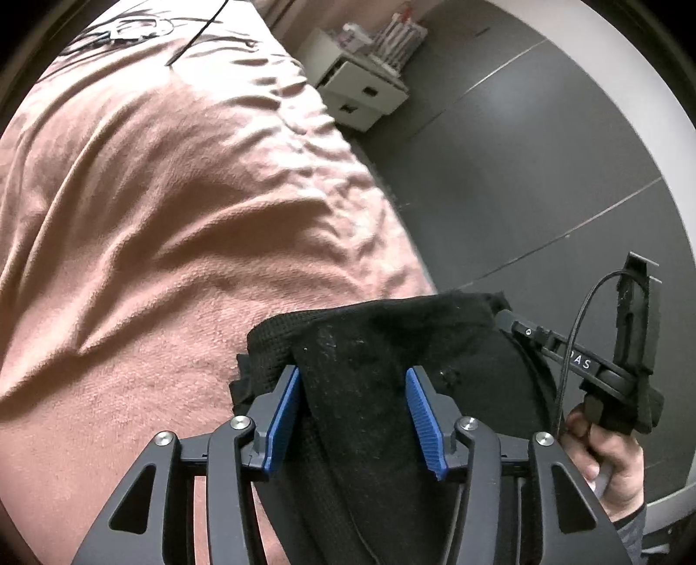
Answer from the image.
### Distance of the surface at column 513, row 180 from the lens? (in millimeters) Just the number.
788

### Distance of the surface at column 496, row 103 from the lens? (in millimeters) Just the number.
716

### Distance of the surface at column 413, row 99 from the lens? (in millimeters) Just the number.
934

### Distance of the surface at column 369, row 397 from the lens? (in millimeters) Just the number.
110

